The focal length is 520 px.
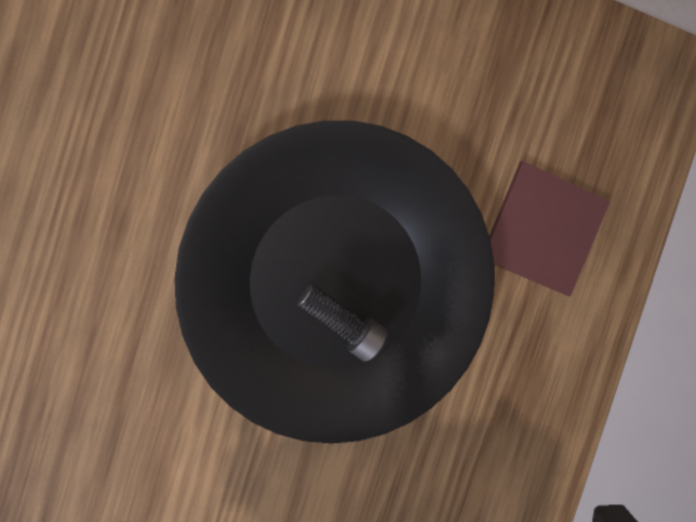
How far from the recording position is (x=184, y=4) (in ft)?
0.747

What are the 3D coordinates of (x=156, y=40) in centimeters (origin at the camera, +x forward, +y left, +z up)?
(22.7, 8.6, 9.9)

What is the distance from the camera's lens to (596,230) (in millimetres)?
277

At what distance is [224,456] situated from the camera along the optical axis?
0.249 meters

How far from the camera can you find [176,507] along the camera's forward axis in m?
0.246

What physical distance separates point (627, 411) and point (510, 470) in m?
0.074

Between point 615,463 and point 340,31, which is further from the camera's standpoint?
point 615,463

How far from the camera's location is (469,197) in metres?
0.248

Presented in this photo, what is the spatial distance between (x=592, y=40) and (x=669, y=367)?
0.595 ft

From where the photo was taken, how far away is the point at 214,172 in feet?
0.776

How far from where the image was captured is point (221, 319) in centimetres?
23.2

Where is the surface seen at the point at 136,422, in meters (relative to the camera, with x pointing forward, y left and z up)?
(0.239, 0.100, -0.076)

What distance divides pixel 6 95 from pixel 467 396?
10.21 inches

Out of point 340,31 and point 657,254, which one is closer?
point 340,31

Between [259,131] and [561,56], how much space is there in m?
0.157

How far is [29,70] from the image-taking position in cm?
21.7
